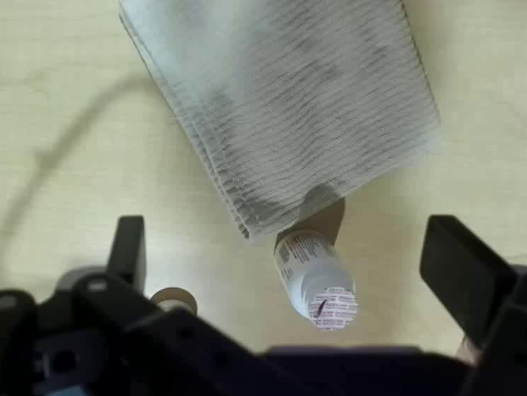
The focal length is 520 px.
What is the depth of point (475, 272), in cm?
13.2
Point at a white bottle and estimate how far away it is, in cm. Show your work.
Location: (311, 272)
Edge pixels: (287, 292), (347, 269)
Apparent size = √((347 − 287)² + (292 − 269)²) = 64 px
Real size ≈ 4.9 cm
Depth = focal length × real size / apparent size = 520 × 4.9 / 64 = 39.8 cm
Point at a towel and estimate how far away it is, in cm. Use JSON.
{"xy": [279, 73], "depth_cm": 38.5}
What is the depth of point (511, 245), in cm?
45.7
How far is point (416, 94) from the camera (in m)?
0.40
